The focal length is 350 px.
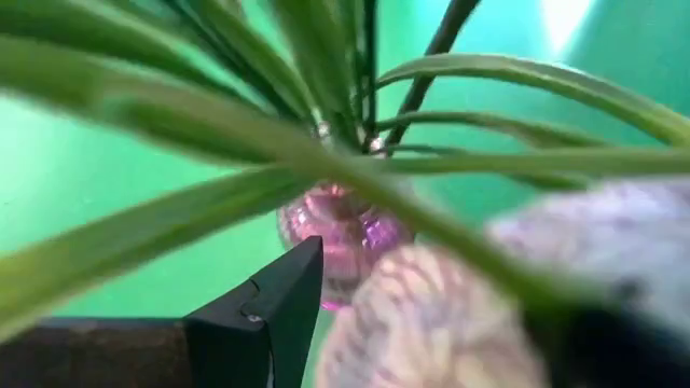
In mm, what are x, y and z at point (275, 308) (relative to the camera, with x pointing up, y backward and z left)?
(-20, -63, 13)

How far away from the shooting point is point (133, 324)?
1.42 inches

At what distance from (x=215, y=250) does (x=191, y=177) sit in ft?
0.212

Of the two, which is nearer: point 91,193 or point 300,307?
point 300,307

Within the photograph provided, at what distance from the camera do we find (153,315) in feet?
0.684

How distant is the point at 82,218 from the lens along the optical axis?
24.3 cm

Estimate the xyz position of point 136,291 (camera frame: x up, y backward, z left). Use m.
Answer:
(-0.058, -0.215, 0.132)

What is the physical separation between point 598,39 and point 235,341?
0.392 m

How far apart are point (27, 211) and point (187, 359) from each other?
0.987 ft

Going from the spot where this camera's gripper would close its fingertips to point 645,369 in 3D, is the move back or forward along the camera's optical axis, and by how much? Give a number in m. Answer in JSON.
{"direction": "back", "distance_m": 0.067}

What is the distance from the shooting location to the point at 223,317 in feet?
0.197

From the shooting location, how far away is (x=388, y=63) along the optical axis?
0.303 metres

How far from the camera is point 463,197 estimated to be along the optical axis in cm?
24.1

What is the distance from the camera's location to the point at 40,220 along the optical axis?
0.799 feet

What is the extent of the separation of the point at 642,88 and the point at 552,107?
0.251ft

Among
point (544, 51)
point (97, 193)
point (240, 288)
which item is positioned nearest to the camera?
point (240, 288)

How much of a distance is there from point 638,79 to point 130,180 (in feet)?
1.350

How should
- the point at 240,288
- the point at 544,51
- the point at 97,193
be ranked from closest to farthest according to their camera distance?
the point at 240,288 → the point at 97,193 → the point at 544,51

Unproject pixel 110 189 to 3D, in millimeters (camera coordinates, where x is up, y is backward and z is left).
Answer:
(6, -254, 175)

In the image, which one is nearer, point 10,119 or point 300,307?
point 300,307

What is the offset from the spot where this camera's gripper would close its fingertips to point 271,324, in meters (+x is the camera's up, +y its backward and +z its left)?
(-0.003, 0.050, 0.023)

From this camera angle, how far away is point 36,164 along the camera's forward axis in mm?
269

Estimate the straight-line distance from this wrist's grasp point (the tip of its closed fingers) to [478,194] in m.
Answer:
0.155

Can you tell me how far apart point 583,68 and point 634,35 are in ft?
0.227

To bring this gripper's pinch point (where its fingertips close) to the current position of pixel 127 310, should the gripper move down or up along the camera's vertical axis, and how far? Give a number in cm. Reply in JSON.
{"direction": "down", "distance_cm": 5.0}

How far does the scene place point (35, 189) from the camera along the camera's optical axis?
257 millimetres

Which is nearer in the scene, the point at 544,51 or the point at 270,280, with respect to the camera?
the point at 270,280
